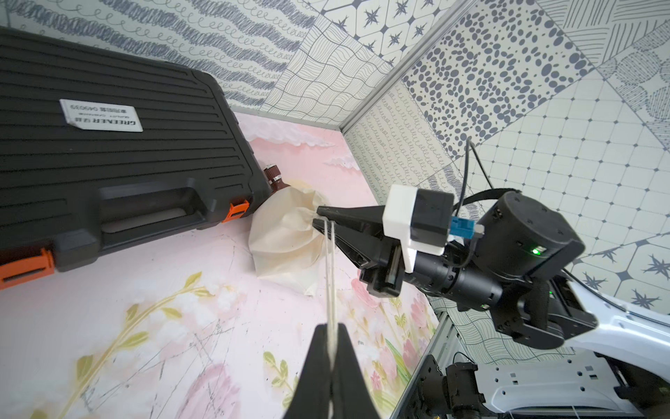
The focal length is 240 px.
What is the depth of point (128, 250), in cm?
31.6
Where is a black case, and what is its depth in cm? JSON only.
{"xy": [80, 179], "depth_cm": 25.2}
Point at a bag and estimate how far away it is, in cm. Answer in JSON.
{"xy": [289, 252], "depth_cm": 36.5}
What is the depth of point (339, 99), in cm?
80.3
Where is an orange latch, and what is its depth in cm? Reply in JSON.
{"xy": [238, 210], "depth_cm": 39.0}
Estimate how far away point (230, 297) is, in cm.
37.4
